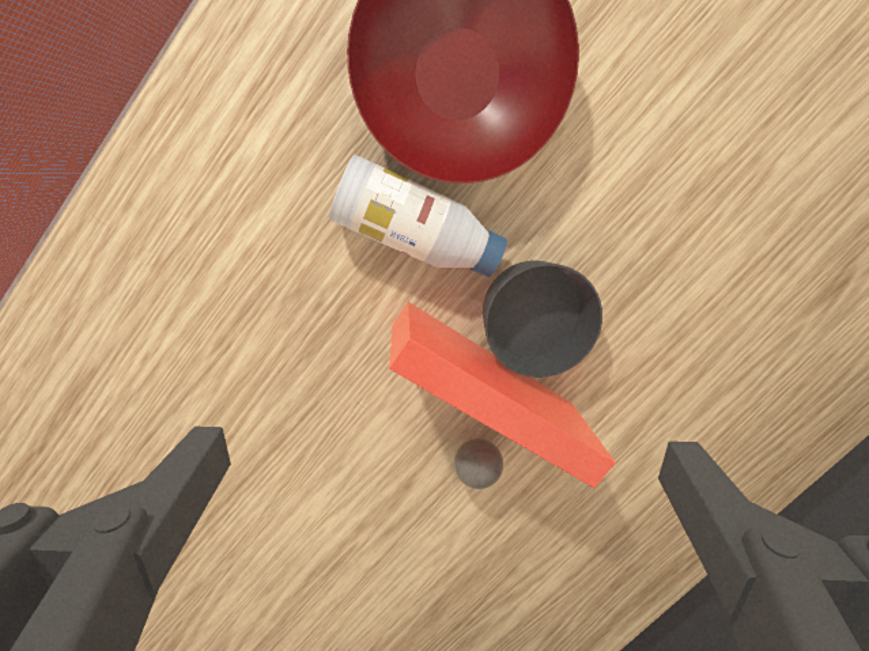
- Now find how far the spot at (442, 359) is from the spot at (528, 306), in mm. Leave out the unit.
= 112
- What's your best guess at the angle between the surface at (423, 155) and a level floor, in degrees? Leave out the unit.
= 44
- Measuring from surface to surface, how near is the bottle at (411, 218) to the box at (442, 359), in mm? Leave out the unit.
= 36
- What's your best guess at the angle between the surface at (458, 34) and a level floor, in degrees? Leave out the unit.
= 1
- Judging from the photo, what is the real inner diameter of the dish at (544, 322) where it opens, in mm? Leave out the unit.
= 81
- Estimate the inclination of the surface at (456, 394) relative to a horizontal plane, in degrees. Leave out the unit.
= 0
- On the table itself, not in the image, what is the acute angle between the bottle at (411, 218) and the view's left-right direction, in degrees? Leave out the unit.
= 24
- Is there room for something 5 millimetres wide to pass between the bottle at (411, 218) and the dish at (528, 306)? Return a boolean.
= True
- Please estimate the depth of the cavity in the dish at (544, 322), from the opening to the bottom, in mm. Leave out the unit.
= 33
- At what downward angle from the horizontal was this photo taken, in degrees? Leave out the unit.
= 72
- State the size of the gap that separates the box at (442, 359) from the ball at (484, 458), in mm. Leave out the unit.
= 36
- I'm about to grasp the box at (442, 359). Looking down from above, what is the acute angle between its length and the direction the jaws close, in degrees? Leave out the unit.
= 33
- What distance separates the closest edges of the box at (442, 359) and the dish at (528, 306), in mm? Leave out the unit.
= 4
